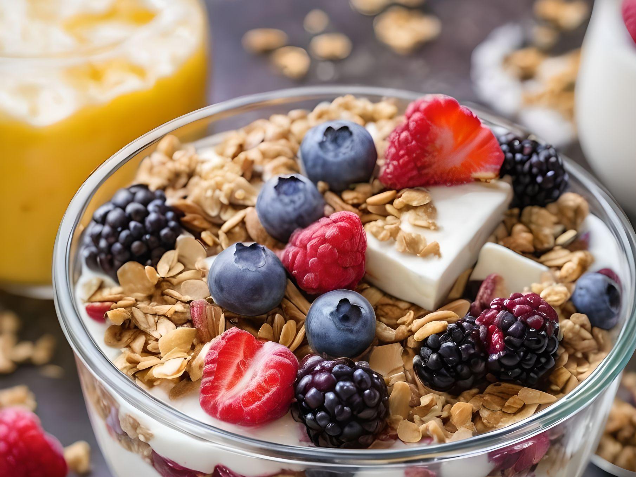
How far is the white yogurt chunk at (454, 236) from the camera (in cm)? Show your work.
Endpoints: (365, 225), (498, 224)
Real span ~ 3.1 cm
Apparent span = sqrt((498 - 365)**2 + (225 - 224)**2) = 133 px
Focal length ~ 2340 px
Distance from the camera = focal length * real span / apparent span = 2340 * 3.1 / 133 = 54.5 cm
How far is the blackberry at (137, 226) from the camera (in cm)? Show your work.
Endpoints: (85, 232), (181, 232)
Real span ~ 2.2 cm
Apparent span = 181 - 85 = 96 px
Distance from the camera = focal length * real span / apparent span = 2340 * 2.2 / 96 = 53.6 cm
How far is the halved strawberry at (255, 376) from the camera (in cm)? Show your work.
Endpoints: (202, 375), (296, 375)
Real span ~ 2.1 cm
Apparent span = 296 - 202 = 94 px
Distance from the camera = focal length * real span / apparent span = 2340 * 2.1 / 94 = 52.3 cm
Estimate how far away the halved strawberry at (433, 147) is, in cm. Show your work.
Endpoints: (385, 155), (504, 155)
Real span ~ 2.8 cm
Apparent span = 504 - 385 = 119 px
Distance from the camera = focal length * real span / apparent span = 2340 * 2.8 / 119 = 55.1 cm
